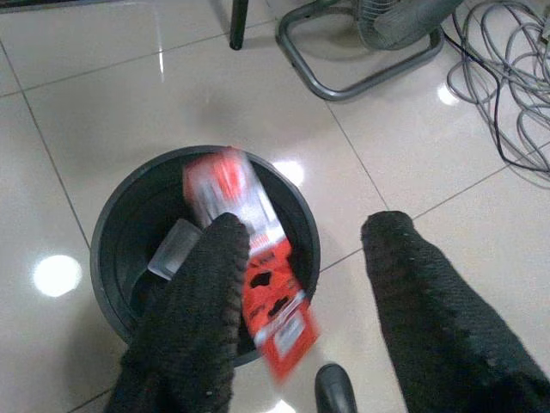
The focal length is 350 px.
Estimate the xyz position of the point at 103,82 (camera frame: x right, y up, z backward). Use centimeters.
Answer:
(-33.6, 23.7, -67.0)

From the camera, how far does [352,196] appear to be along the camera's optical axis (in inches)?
28.55

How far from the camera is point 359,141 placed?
764mm

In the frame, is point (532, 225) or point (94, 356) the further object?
point (532, 225)

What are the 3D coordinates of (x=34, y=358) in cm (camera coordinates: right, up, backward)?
(-37.0, -23.1, -53.0)

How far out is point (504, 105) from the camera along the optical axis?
0.887 m

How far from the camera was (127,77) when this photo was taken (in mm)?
684

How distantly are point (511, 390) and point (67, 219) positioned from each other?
666 mm

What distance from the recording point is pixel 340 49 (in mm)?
813

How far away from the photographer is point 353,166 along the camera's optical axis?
74.4 cm

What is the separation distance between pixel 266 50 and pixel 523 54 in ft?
2.353

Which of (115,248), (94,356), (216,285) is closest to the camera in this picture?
(216,285)

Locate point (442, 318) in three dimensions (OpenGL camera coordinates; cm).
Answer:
(2.9, -2.0, -6.1)

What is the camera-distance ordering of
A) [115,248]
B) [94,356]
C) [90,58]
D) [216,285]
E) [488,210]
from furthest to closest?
[488,210], [90,58], [94,356], [115,248], [216,285]

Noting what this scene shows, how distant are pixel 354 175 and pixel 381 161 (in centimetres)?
7.5

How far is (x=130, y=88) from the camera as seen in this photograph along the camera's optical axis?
2.230 ft

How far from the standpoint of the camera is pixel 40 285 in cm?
55.8

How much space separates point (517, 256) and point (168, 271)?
2.436 feet

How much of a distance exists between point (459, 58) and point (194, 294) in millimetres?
1033

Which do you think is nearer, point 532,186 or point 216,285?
point 216,285

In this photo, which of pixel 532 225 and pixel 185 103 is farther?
pixel 532 225

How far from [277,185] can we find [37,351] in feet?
1.487

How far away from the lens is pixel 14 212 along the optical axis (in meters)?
0.577
